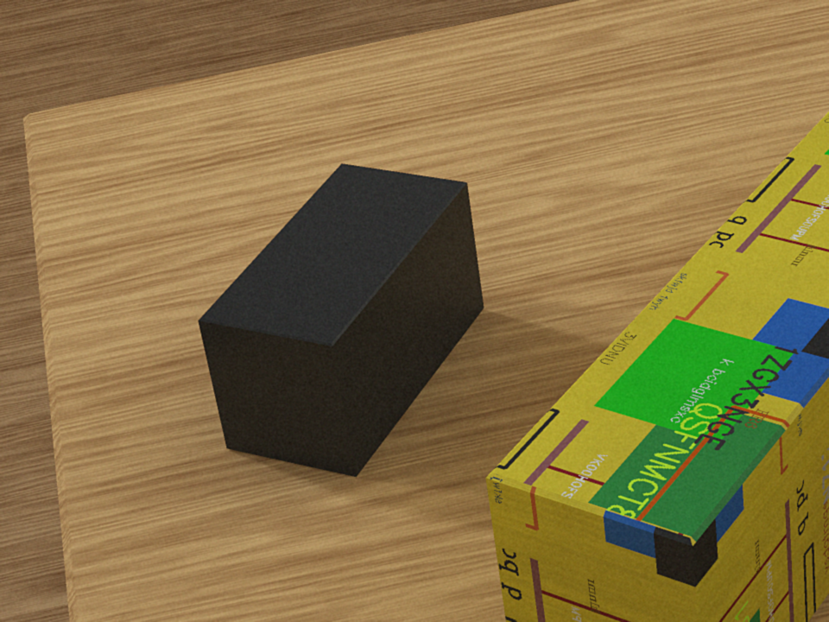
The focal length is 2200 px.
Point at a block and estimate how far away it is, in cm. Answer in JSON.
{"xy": [344, 318], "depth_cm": 42.5}
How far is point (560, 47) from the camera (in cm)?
57.3
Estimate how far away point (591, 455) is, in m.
0.356
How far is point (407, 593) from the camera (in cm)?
40.7
